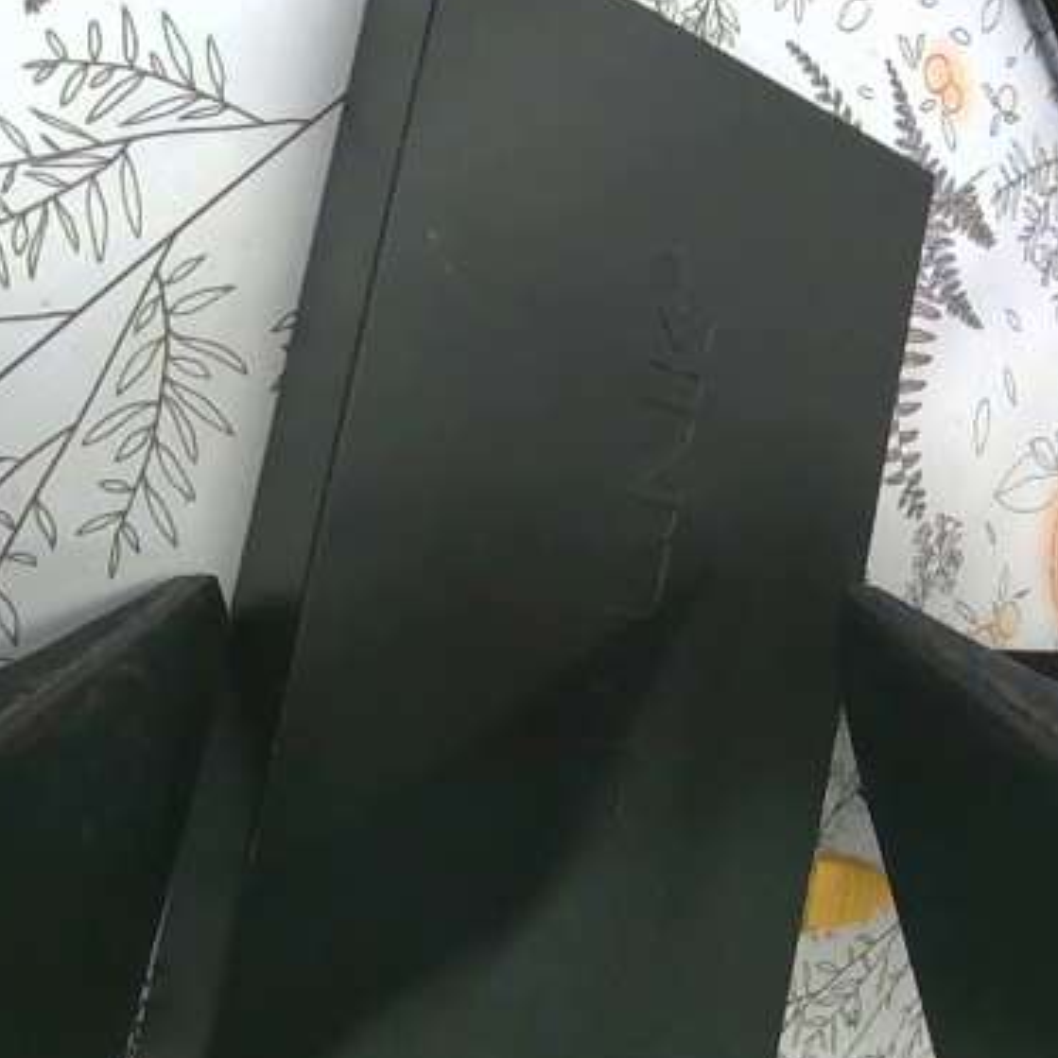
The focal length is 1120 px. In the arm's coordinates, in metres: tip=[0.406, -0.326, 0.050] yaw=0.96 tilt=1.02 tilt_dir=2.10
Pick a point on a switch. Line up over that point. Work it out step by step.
Switch: at (588, 438)
Spot straight below the gripper: (518, 608)
Gap right in the image ≈ 0.011 m
Gap up in the image ≈ 0.023 m
Image right, in the arm's axes = (cos(yaw), sin(yaw)) = (cos(0.96), sin(0.96)) = (0.574, 0.819)
Image up, in the arm's axes = (-sin(yaw), cos(yaw)) = (-0.819, 0.574)
Move = gap right · image right + gap up · image up = 0.011 · (0.574, 0.819) + 0.023 · (-0.819, 0.574) = (-0.013, 0.022) m
Goal = tip + move = (0.406, -0.326) + (-0.013, 0.022) = (0.393, -0.304) m
Distance to move = √((-0.013)² + 0.022²) = 0.026 m
Lined up already (within 0.02 m)? 0.026 ≥ 0.02, so no
